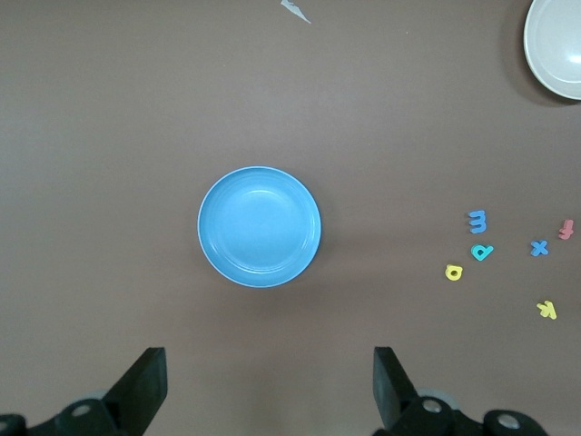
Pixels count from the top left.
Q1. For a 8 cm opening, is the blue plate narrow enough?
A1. no

